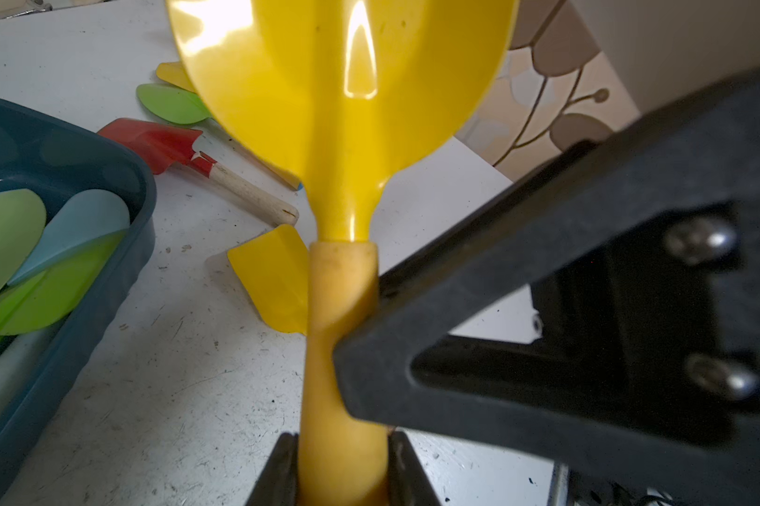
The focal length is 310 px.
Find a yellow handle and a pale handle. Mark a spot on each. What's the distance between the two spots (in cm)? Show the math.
Yellow handle: pixel (342, 446), depth ≈ 6.9 cm
Pale handle: pixel (280, 210), depth ≈ 30.6 cm
Offset across the image ≈ 11.0 cm
Depth offset = 30.6 - 6.9 = 23.7 cm
Straight-line distance = √(offset across the image² + depth offset²) = √(11.0² + 23.7²) = 26.1 cm
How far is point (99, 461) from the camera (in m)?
0.196
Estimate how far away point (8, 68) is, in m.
0.312
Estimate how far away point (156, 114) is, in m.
0.328
